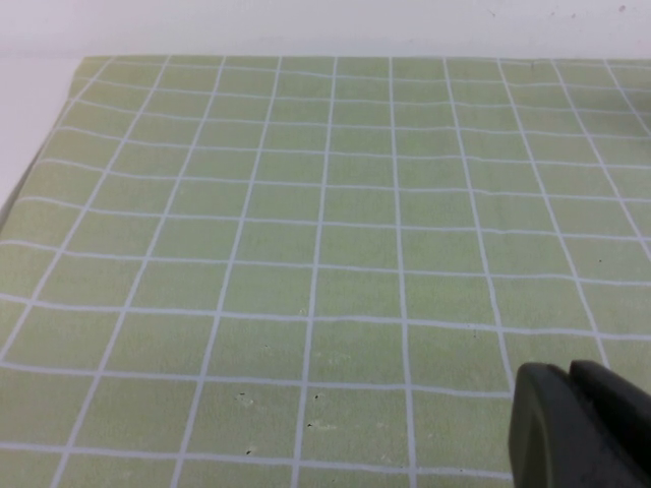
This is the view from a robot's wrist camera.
Estimate the distance from the camera to the spot at pixel [577, 451]. In millimeters, please. A rough figure will do. Return JSON.
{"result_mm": 80}
Estimate the distance from the camera to the spot at pixel [258, 40]. In millimeters, please. A rough figure will do. Return JSON.
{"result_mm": 550}
Estimate the distance from the camera to the spot at pixel [624, 281]. In millimeters, please. A rough figure will do. Return JSON.
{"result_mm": 342}
Estimate the distance from the camera to the spot at pixel [542, 207]. In millimeters, please. A rough figure will do. Return JSON.
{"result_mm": 391}
Estimate the distance from the camera to the spot at pixel [510, 181]. In millimeters, please. A rough figure will do. Return JSON.
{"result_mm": 413}
